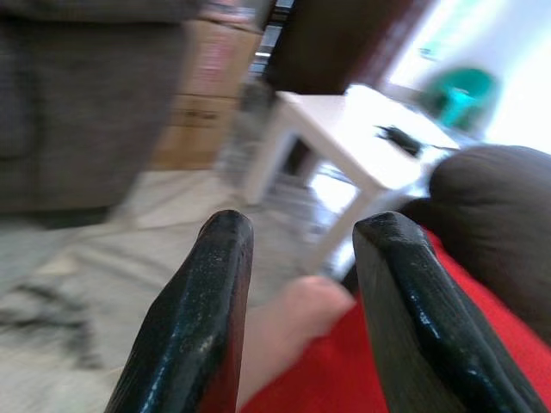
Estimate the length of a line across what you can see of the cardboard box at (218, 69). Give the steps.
Physical span ~ 16.3 cm
Endpoints: (216, 96), (224, 24)
Span in the image = sqrt((224 - 216)**2 + (96 - 24)**2) = 72 px
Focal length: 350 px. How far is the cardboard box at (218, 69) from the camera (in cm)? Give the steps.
Depth = focal length * physical span / span in the image = 350 * 16.3 / 72 = 79.2 cm
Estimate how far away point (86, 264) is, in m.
0.702
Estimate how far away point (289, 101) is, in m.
0.802
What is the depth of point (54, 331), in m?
0.577
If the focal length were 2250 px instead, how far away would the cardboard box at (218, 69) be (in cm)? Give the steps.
Depth = focal length * physical span / span in the image = 2250 * 16.3 / 72 = 509.4 cm
